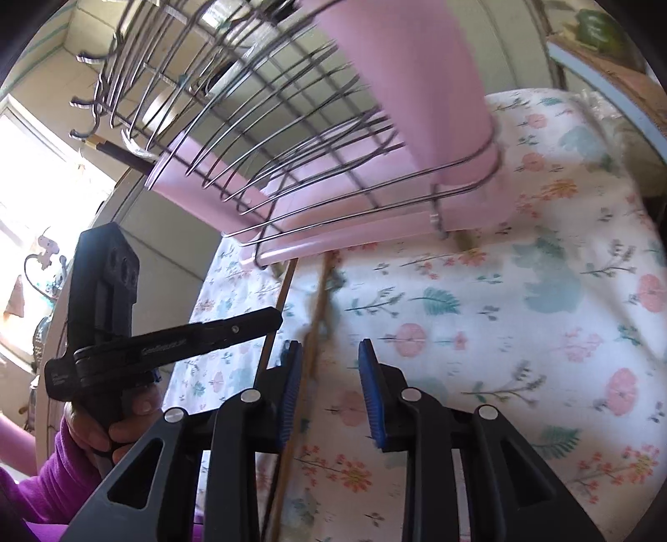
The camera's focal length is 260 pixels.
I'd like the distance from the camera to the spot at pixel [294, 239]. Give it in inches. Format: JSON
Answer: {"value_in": 9}
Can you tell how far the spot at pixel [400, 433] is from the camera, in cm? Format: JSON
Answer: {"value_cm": 7}
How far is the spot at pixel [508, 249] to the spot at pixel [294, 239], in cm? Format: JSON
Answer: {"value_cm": 17}
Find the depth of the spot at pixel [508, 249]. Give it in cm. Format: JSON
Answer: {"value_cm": 13}
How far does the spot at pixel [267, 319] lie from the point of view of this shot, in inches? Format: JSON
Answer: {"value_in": 7}
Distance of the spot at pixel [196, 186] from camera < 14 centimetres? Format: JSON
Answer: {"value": false}
